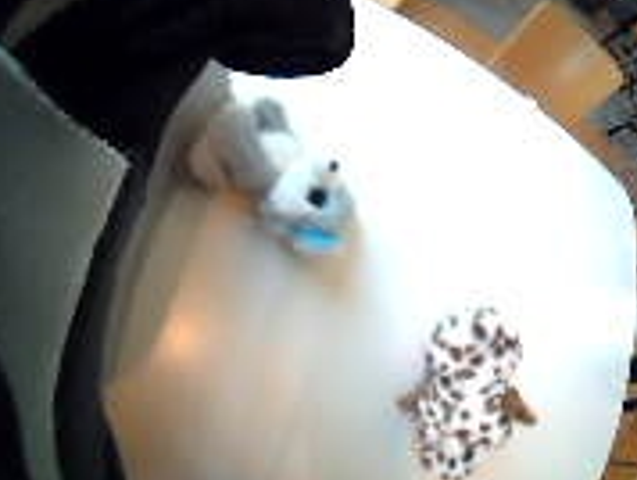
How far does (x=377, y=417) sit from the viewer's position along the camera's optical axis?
0.806 feet

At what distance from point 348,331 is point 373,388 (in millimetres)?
67

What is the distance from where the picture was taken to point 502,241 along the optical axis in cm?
30.1

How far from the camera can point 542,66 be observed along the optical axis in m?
0.513

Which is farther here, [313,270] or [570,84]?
[570,84]

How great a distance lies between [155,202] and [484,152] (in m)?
0.406

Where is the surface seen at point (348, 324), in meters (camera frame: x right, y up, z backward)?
(0.028, -0.085, -0.264)

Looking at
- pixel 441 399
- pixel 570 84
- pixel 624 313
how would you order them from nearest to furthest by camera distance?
pixel 441 399, pixel 624 313, pixel 570 84

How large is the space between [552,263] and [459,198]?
19.3 centimetres

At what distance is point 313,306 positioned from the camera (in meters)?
0.265

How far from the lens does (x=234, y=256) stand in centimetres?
26.5

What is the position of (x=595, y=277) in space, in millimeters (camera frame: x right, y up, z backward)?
(479, -69, -308)

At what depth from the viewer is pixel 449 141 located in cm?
32.1

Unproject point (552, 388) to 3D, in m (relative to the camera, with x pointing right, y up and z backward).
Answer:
(0.327, -0.226, -0.261)

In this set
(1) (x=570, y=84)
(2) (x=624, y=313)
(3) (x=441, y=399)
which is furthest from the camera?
(1) (x=570, y=84)

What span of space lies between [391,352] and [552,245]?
305 mm

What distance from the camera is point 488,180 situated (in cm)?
31.7

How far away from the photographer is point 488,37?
1591 millimetres

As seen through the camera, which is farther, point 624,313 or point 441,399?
point 624,313

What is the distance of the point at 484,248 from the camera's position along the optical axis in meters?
0.296

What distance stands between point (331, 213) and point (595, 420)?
21.85 inches

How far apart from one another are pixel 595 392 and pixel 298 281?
1.708 ft

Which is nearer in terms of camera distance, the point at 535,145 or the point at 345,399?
the point at 345,399
